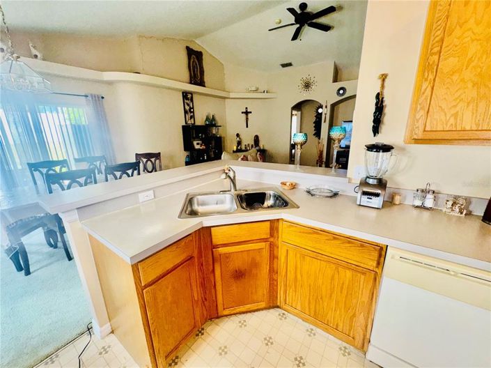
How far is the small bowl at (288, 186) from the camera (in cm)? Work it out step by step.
Opposite edges: (280, 184), (297, 184)
Real size ≈ 16.0 cm
Size in the image = 297 − 280 = 17 px
Focal length ≈ 200 px
Depth = focal length × real size ÷ size in the image = 200 × 16.0 ÷ 17 = 188.2 cm
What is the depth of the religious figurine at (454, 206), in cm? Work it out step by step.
Opposite edges: (443, 209), (468, 209)
Real size ≈ 16.6 cm
Size in the image = 468 − 443 = 25 px
Depth = focal length × real size ÷ size in the image = 200 × 16.6 ÷ 25 = 132.8 cm
